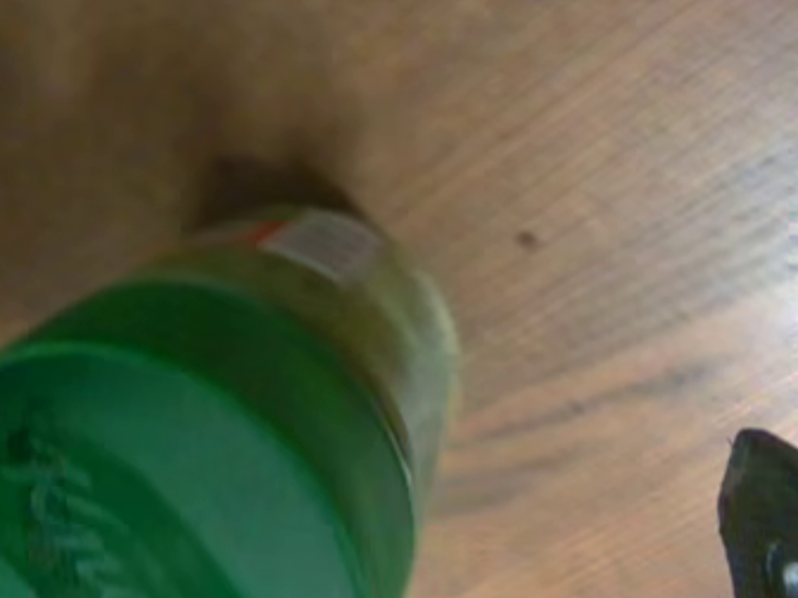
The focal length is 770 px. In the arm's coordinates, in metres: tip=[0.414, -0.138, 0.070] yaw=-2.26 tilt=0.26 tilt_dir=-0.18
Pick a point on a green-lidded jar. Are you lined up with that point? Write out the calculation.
Green-lidded jar: pixel (176, 456)
Where the gripper would land: (323, 472)
Gap right in the image ≈ -0.015 m
Gap up in the image ≈ 0.007 m
Image right, in the arm's axes = (cos(yaw), sin(yaw)) = (cos(-2.26), sin(-2.26)) = (-0.636, -0.772)
Image up, in the arm's axes = (-sin(yaw), cos(yaw)) = (0.772, -0.636)
Move = gap right * image right + gap up * image up = -0.015 * (-0.636, -0.772) + 0.007 * (0.772, -0.636) = (0.015, 0.007) m
Target = tip + move = (0.414, -0.138) + (0.015, 0.007) = (0.429, -0.131) m
Distance to move = sqrt(0.015^2 + 0.007^2) = 0.017 m
Lined up (within 0.02 m)? 0.017 < 0.02, so yes
